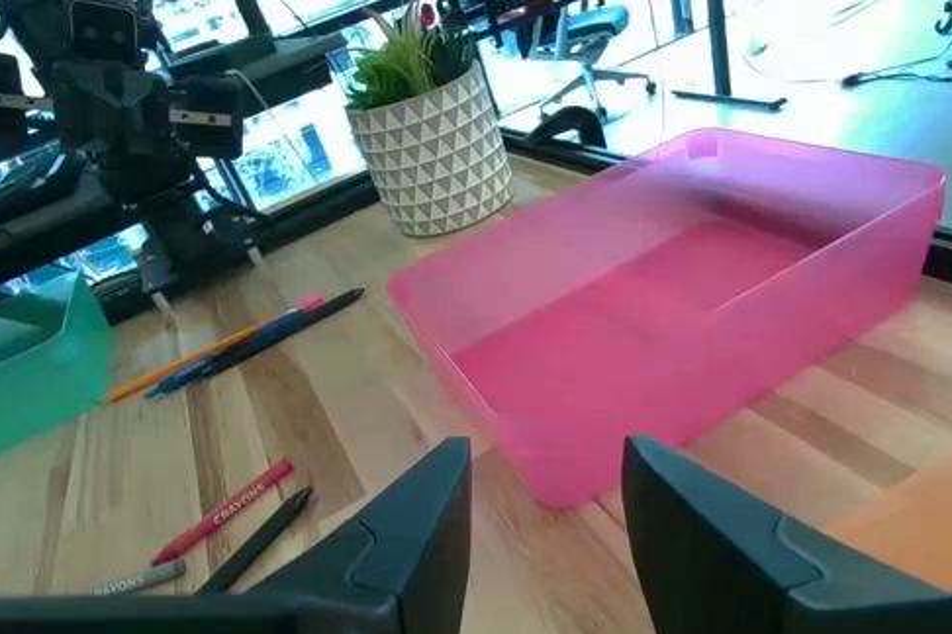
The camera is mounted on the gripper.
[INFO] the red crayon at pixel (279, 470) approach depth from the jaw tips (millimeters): 234
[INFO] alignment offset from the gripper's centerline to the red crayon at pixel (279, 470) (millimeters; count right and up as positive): -140, -143
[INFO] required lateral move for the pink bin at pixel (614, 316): right
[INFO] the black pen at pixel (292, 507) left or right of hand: left
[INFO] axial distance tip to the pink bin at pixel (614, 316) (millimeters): 301
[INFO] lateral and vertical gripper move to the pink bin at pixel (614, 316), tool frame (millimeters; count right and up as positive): 66, -67
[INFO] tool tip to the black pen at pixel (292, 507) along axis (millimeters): 197
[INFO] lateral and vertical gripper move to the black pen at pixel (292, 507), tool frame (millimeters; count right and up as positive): -121, -144
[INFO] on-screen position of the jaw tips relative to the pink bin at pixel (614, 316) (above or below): below
